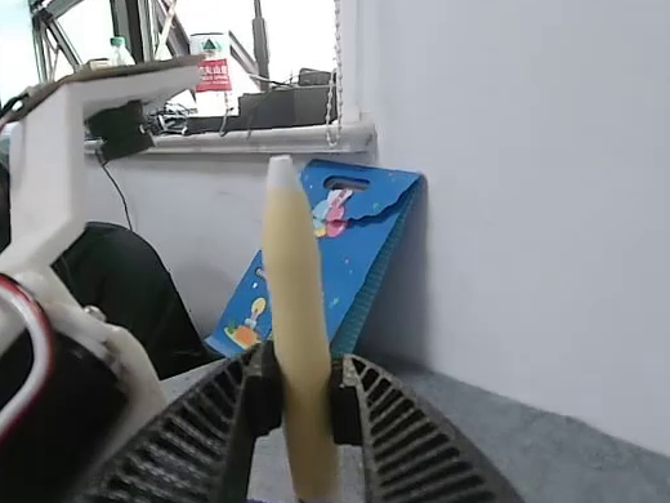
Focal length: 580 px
- What's the camera's distance to the cream pen at <291, 290>?
- 112 millimetres.
- Tell me the distance between the camera and the point at <245, 130>.
- 915 millimetres.
- Estimate depth: the point at <495, 364>.
- 590 millimetres.
